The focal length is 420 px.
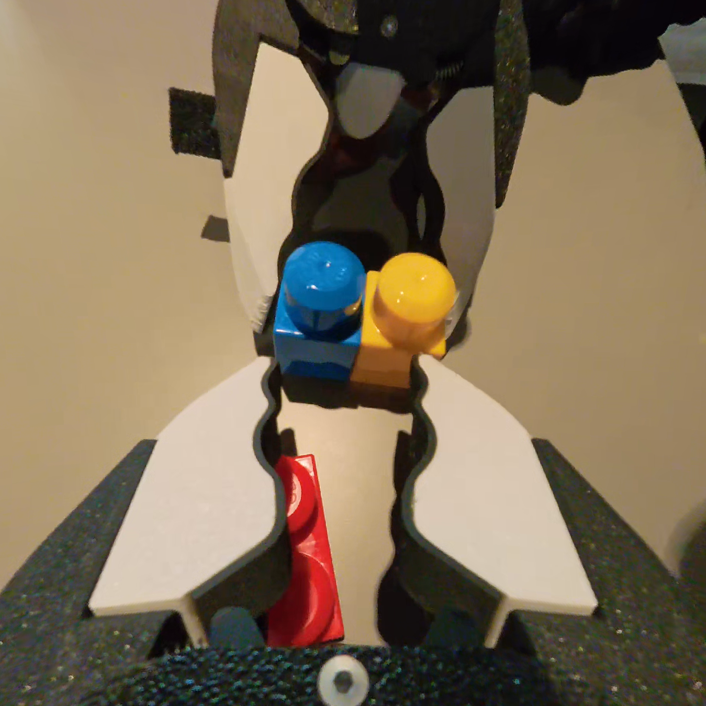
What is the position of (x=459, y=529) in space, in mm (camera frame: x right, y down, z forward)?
(19, 31, 71)

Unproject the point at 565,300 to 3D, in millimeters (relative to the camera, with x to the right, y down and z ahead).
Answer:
(110, -25, 225)

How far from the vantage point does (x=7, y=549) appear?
0.488 ft

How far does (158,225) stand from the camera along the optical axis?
22.3 cm

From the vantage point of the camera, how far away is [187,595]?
59 mm

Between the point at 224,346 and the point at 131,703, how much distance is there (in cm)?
16.2

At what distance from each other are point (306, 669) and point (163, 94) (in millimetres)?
307

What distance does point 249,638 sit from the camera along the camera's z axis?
2.09 inches

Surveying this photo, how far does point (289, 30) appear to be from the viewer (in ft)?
0.469

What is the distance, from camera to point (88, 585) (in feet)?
0.196

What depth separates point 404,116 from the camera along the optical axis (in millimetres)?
270

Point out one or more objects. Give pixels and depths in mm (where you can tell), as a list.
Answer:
- beige table [9, 276]: 201 mm
- blue block [316, 331]: 150 mm
- red two-stud block [307, 548]

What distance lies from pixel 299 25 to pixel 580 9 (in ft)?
0.749

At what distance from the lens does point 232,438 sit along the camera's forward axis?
3.59 inches
